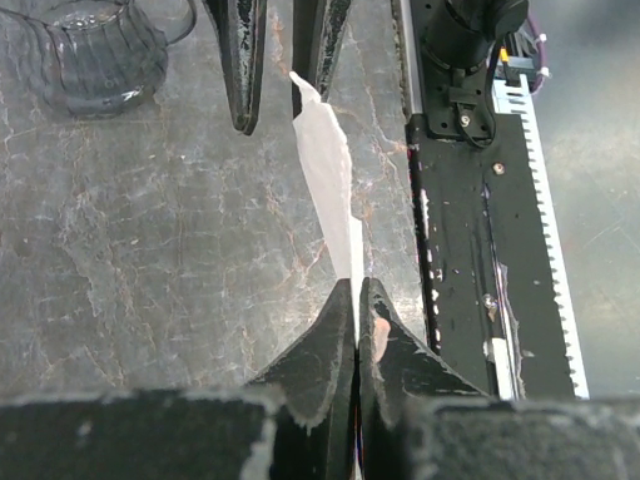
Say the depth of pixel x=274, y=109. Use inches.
About 18.8 inches from the camera.

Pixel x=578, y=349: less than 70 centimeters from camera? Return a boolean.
True

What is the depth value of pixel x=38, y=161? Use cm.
Pixel x=38, y=161 sits about 43.2 centimeters away.

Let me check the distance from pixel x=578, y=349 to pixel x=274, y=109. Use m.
Best guess: 0.332 meters.

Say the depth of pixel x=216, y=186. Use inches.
Estimated at 17.6 inches.

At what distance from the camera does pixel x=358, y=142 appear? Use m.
About 0.481 meters.

